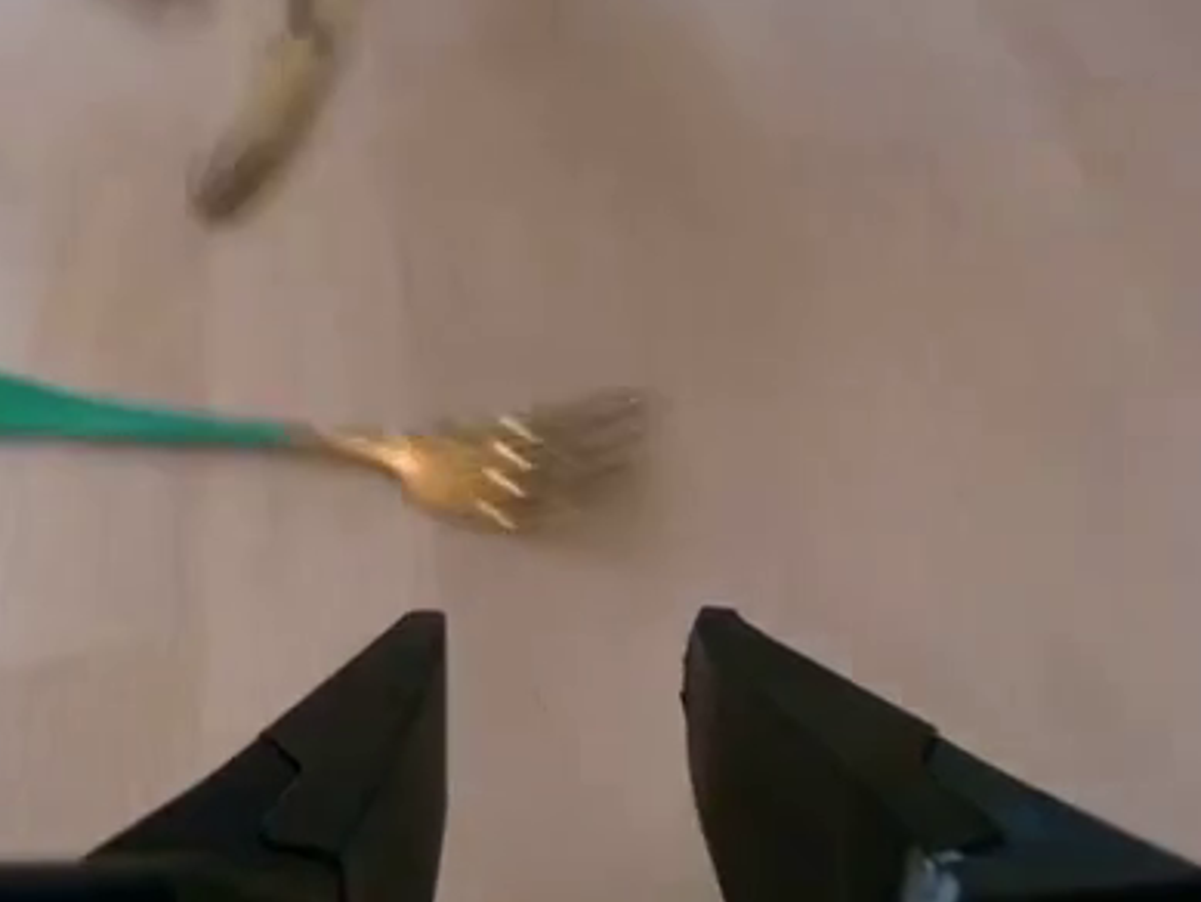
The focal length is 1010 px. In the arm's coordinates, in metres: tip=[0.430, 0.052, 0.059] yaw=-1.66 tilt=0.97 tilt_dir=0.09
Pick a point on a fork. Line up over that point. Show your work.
Fork: pixel (270, 430)
Spot straight below the gripper: (647, 817)
Offset right in the image ≈ -0.071 m
Offset up in the image ≈ 0.082 m
Image right, in the arm's axes = (cos(yaw), sin(yaw)) = (cos(-1.66), sin(-1.66)) = (-0.089, -0.996)
Image up, in the arm's axes = (-sin(yaw), cos(yaw)) = (0.996, -0.089)
Move = offset right × image right + offset up × image up = -0.071 × (-0.089, -0.996) + 0.082 × (0.996, -0.089) = (0.088, 0.063) m
Target = tip + move = (0.430, 0.052) + (0.088, 0.063) = (0.518, 0.115) m
Length of the move = √(0.088² + 0.063²) = 0.108 m
Lined up before the move (within 0.02 m)? 0.108 ≥ 0.02, so no
